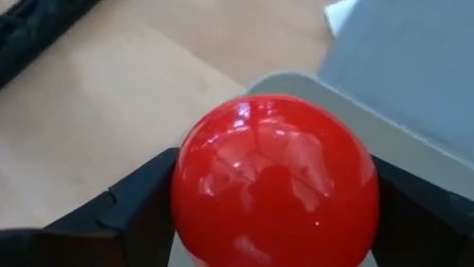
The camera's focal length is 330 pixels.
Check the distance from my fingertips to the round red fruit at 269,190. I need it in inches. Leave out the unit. 1.6
